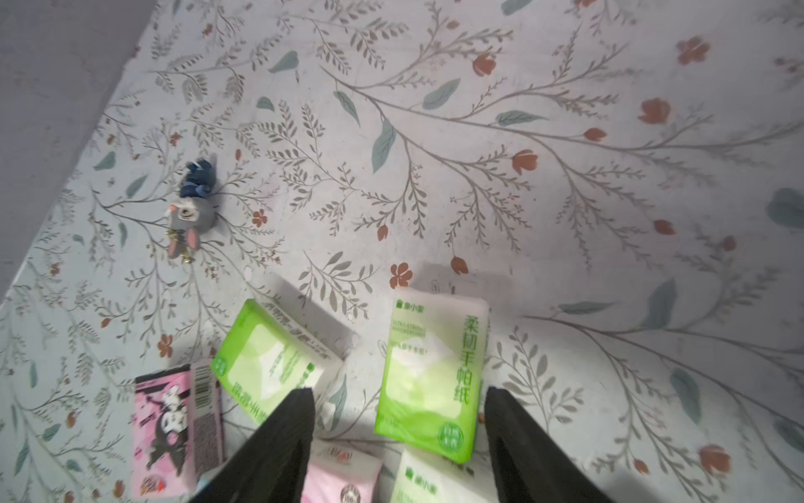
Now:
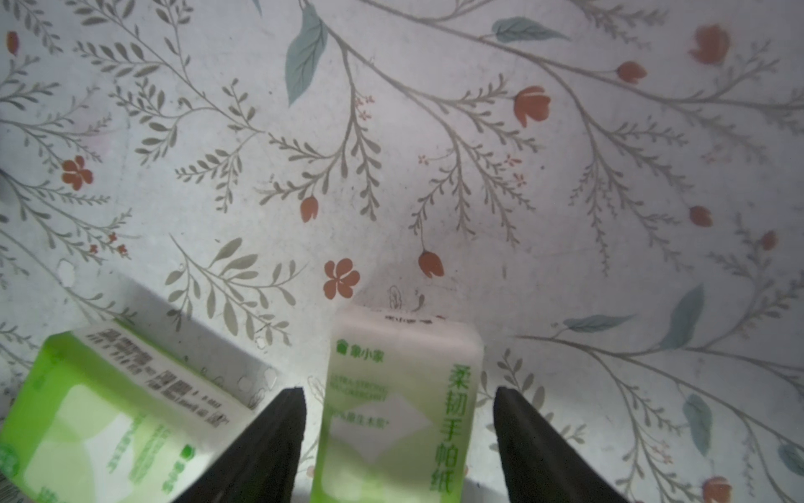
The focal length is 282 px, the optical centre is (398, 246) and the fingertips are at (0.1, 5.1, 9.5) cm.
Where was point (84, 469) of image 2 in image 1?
[257, 372]
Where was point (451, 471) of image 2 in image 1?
[468, 388]
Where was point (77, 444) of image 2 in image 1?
[255, 358]
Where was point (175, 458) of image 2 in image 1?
[303, 370]
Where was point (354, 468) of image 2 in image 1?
[405, 380]
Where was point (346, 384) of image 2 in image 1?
[401, 326]
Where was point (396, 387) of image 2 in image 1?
[431, 328]
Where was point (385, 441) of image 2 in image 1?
[425, 363]
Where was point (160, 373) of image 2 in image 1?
[294, 328]
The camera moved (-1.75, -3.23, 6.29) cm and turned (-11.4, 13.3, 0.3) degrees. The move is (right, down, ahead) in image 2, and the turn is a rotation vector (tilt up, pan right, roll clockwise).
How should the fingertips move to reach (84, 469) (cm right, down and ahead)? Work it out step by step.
In image 1: (257, 372)
Lens distortion: small
With the camera's turn undone = (257, 372) rotated by (11.4, -13.3, -0.3) degrees = (178, 324)
Shift in y = 324 - 469 = -145 px
Pixels from centre = 324 - 246 = 78 px
Depth = (focal length * move down - pixels from centre * move ahead) / shift = (282 * (-3.23) - 78 * 6.29) / (-145) = (-910.86 - 490.62) / (-145) = -1401.48 / (-145) = 9.7 cm
Right of the camera: about -10.8 cm
Down from the camera: about 7.1 cm
From the fingertips = (right, down, depth) - fingertips = (-10.8, 7.1, 9.7) - (0.1, 5.1, 9.5) = (-10.9, 2.0, 0.2) cm
Between the fingers? no
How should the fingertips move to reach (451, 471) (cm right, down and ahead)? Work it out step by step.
In image 1: (468, 388)
Lens distortion: small
With the camera's turn undone = (468, 388) rotated by (11.4, -13.3, -0.3) degrees = (399, 320)
Shift in y = 320 - 471 = -151 px
Pixels from centre = 320 - 246 = 74 px
Depth = (focal length * move down - pixels from centre * move ahead) / shift = (282 * (-3.23) - 74 * 6.29) / (-151) = (-910.86 - 465.46) / (-151) = -1376.32 / (-151) = 9.1 cm
Right of the camera: about 1.7 cm
Down from the camera: about 6.8 cm
From the fingertips = (right, down, depth) - fingertips = (1.7, 6.8, 9.1) - (0.1, 5.1, 9.5) = (1.6, 1.7, -0.4) cm
Between the fingers? maybe
